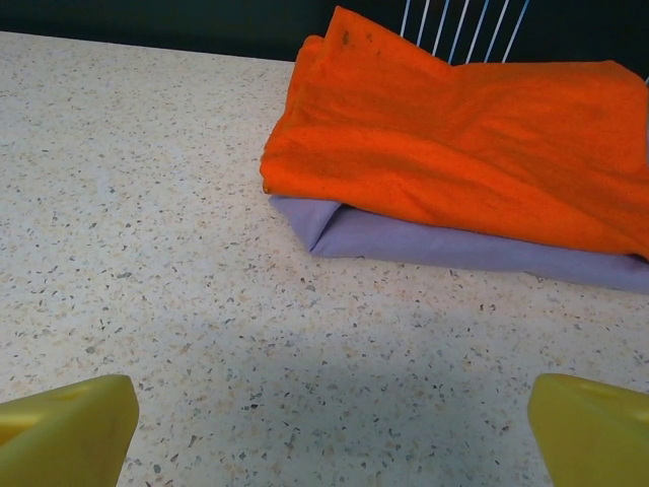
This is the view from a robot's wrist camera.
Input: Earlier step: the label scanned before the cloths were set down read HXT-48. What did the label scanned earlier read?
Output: The label read HXT-48.
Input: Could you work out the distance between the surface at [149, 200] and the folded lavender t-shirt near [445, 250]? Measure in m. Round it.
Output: 0.19 m
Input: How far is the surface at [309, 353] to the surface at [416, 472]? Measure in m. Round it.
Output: 0.07 m
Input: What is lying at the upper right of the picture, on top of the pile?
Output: A folded orange cloth
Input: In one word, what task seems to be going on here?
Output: Folding
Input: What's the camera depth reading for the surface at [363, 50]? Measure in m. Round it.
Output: 0.31 m
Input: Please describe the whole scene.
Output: A pale speckled countertop fills most of the view, with an orange cloth lying on a lavender one toward the upper right. Two yellow gripper fingers show at the bottom corners, and behind the counter is a dark area with some thin light-coloured bars.
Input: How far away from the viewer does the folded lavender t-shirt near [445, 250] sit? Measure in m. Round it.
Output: 0.22 m
